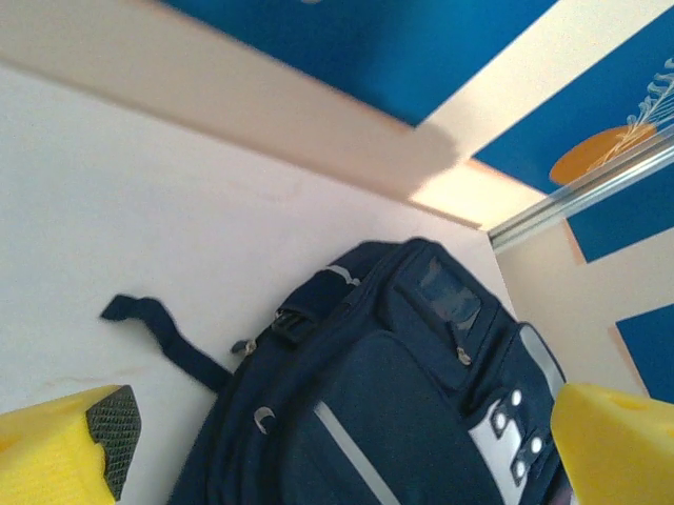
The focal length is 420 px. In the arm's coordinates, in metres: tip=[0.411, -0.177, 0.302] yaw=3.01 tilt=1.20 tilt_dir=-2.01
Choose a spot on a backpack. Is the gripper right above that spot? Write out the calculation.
Backpack: at (400, 400)
Going straight down, the gripper lands at: (91, 501)
Gap right in the image ≈ 0.195 m
Gap up in the image ≈ 0.076 m
Image right, in the arm's axes = (cos(yaw), sin(yaw)) = (cos(3.01), sin(3.01)) = (-0.991, 0.131)
Image up, in the arm's axes = (-sin(yaw), cos(yaw)) = (-0.131, -0.991)
Move = gap right * image right + gap up * image up = 0.195 * (-0.991, 0.131) + 0.076 * (-0.131, -0.991) = (-0.203, -0.050) m
Goal = tip + move = (0.411, -0.177) + (-0.203, -0.050) = (0.208, -0.227) m
Length of the move = sqrt((-0.203)^2 + (-0.050)^2) = 0.209 m
Lined up (within 0.02 m)? 0.209 >= 0.02, so no
